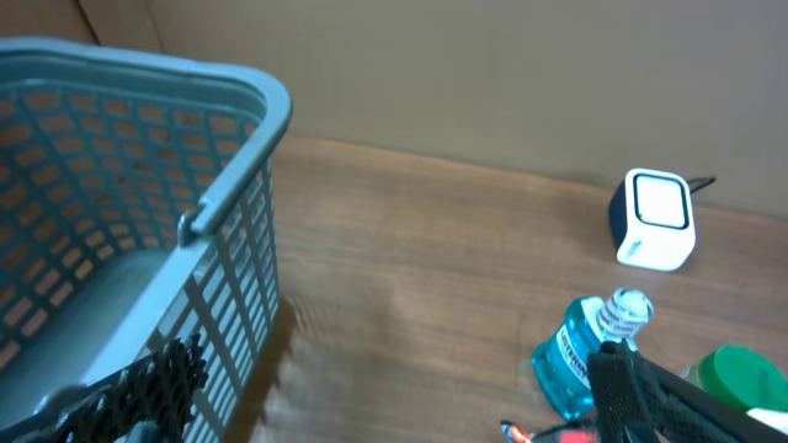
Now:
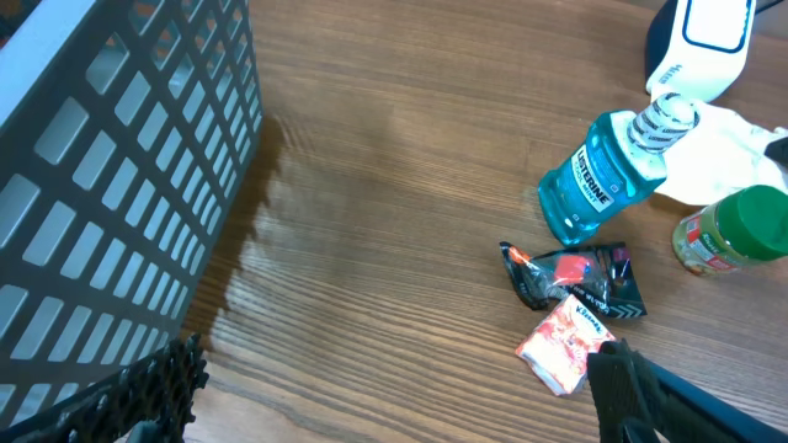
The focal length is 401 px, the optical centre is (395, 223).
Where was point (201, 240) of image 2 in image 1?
[216, 433]
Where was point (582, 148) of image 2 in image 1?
[563, 328]
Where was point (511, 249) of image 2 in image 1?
[512, 428]
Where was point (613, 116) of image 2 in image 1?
[583, 303]
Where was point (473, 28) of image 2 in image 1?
[460, 213]
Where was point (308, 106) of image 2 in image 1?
[318, 289]
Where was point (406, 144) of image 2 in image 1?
[407, 321]
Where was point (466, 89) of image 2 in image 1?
[457, 267]
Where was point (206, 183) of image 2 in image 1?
[227, 379]
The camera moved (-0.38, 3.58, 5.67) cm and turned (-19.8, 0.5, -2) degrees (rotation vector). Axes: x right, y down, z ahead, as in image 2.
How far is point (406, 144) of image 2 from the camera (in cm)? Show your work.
Match in image 1: (407, 321)
Lens distortion: small
Without the rotation = (407, 321) rotated by (19.8, -0.5, 2) degrees = (402, 181)
Disparity in y = 181 - 144 = 37 px
Pixels from centre = 181 - 223 = -42 px
Depth = (focal length * move down - pixels from centre * move ahead) / disparity = (401 * 3.58 - (-42) * 5.67) / 37 = (1435.58 - (-238.14)) / 37 = 1673.72 / 37 = 45.2 cm
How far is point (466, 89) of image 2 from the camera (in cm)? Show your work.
Match in image 1: (457, 267)
Lens distortion: small
Without the rotation = (457, 267) rotated by (19.8, -0.5, 2) degrees = (456, 129)
Disparity in y = 129 - 89 = 40 px
Pixels from centre = 129 - 223 = -94 px
Depth = (focal length * move down - pixels from centre * move ahead) / disparity = (401 * 3.58 - (-94) * 5.67) / 40 = (1435.58 - (-532.98)) / 40 = 1968.56 / 40 = 49.2 cm
